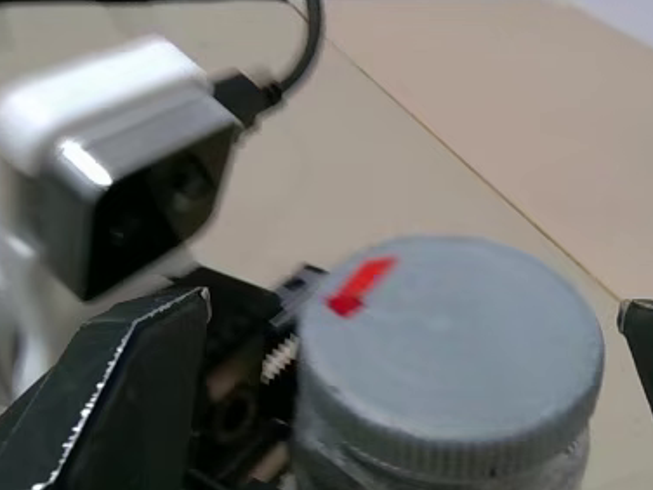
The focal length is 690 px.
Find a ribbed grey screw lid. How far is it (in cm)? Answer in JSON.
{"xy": [452, 355], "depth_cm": 10.8}
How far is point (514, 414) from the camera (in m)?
0.100
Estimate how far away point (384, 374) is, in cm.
10.3
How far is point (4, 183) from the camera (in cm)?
13.5
